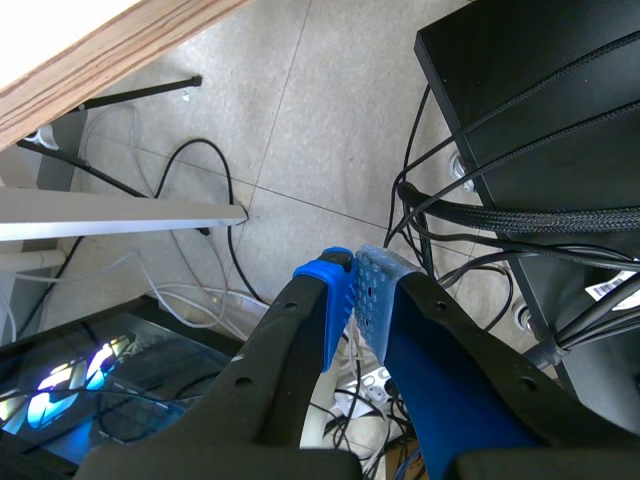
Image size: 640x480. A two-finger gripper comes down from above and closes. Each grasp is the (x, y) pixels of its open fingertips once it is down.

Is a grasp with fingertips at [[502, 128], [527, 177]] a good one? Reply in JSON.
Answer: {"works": true}

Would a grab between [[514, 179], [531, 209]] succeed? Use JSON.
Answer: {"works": false, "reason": "misses"}

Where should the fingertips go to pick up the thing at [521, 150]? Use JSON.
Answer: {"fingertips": [[500, 139], [515, 173]]}

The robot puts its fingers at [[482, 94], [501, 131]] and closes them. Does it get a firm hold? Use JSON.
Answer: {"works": true}

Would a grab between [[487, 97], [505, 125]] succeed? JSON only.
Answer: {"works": true}

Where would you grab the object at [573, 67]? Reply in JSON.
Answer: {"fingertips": [[470, 88], [524, 136]]}

